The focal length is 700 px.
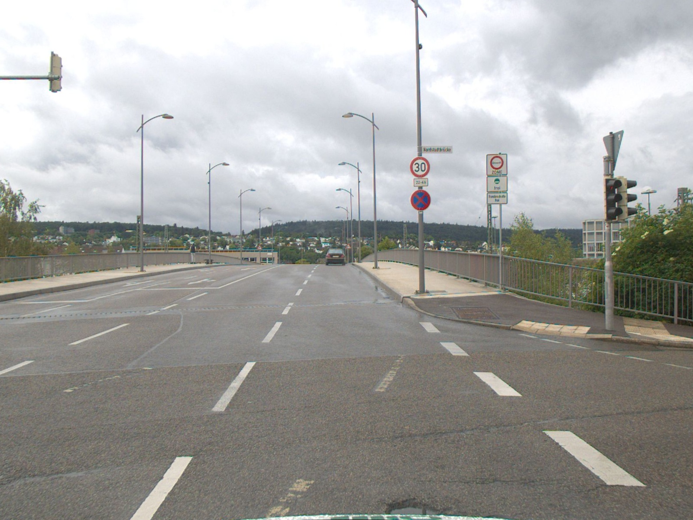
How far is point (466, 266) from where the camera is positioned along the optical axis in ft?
85.5

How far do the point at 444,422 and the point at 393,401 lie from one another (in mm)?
879

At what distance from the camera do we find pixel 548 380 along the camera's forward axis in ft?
28.9

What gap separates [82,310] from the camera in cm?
1846

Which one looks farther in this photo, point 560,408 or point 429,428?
point 560,408

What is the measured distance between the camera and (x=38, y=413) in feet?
22.3

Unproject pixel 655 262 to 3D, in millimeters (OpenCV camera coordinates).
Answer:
(7927, 62, 17871)

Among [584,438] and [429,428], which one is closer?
[584,438]

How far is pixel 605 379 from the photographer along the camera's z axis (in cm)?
895

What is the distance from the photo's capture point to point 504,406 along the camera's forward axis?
283 inches

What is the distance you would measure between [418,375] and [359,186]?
54569mm

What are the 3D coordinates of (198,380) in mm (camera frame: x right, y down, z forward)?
(-1787, 1392, 8473)

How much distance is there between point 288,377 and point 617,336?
7824mm

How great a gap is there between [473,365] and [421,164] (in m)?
11.1

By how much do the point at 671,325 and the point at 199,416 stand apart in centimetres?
1325

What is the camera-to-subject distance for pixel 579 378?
29.1ft

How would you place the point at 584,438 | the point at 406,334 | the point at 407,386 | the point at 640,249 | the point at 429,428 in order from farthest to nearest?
the point at 640,249, the point at 406,334, the point at 407,386, the point at 429,428, the point at 584,438

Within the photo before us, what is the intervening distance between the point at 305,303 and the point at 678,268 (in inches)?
382

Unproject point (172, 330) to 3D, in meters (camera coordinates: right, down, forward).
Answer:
(-3.30, 1.28, 13.29)

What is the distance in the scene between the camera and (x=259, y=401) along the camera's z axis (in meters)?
7.34

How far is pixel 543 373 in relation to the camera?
920 centimetres

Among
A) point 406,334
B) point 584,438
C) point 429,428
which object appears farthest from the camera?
point 406,334

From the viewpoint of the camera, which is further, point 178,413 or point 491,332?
point 491,332
